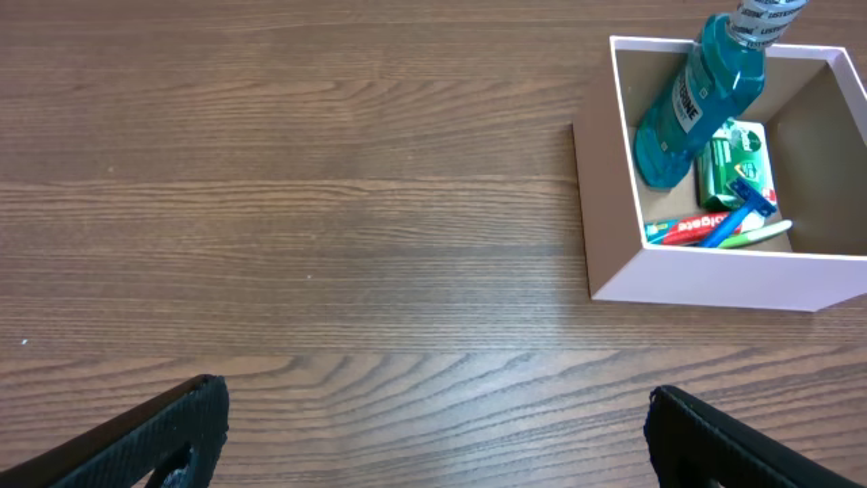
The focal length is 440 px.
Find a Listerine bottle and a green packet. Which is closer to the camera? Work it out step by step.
Listerine bottle: pixel (714, 87), depth ≈ 30.3 cm
Green packet: pixel (733, 157), depth ≈ 38.5 cm
Compare the depths: 30.3 < 38.5
Closer: Listerine bottle
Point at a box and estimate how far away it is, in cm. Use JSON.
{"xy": [799, 271], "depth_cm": 28.3}
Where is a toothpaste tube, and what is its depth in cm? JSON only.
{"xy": [675, 231], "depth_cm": 36.7}
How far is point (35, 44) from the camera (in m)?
0.476
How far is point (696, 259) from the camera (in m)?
0.276
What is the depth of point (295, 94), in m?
0.449
